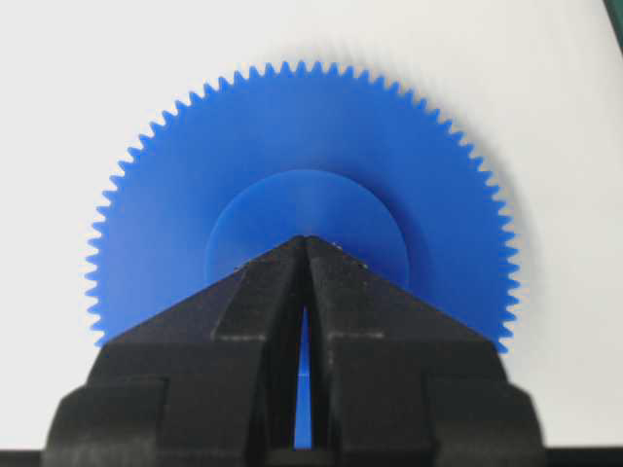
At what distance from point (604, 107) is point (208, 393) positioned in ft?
0.532

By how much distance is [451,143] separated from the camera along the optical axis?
174mm

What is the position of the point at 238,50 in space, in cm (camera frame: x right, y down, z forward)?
(-2.0, -5.6, 18.4)

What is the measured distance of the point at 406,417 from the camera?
6.7 cm

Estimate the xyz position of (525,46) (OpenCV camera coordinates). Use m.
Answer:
(0.064, -0.058, 0.185)

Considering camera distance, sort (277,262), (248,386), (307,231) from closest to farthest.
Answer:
(248,386) < (277,262) < (307,231)

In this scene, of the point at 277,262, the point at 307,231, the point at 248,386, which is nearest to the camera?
the point at 248,386

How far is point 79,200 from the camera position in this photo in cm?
18.5

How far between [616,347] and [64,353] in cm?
16.3

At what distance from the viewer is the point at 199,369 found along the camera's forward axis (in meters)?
0.074

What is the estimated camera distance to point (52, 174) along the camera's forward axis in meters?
0.184

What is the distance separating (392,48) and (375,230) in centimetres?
5.6

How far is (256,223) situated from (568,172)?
0.093 meters

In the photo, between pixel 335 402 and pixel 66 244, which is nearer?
pixel 335 402

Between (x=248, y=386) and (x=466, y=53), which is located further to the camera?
(x=466, y=53)

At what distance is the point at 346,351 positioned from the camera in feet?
0.255

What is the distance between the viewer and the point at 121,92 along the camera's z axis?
0.184 meters

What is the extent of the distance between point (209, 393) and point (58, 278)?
131mm

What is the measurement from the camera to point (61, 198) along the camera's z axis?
18.5cm

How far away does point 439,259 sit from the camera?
0.175m

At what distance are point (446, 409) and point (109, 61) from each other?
153 millimetres

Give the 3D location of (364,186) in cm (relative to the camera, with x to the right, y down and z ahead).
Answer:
(1.6, -1.6, 17.4)

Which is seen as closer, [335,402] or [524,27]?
[335,402]
